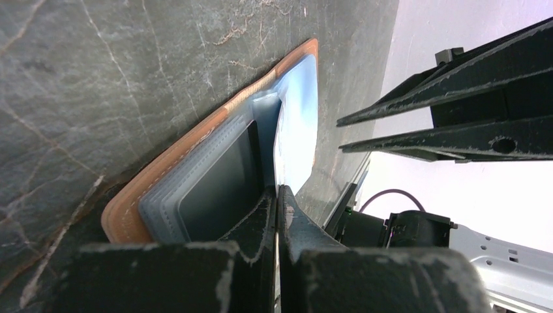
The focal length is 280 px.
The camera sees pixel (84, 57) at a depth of 64 mm.
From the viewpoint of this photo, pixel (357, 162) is 506 mm away.
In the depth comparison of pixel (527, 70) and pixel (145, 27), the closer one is pixel (145, 27).
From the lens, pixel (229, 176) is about 122 mm away.
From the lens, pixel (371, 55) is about 387 mm away.
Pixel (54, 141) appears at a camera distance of 62 mm.
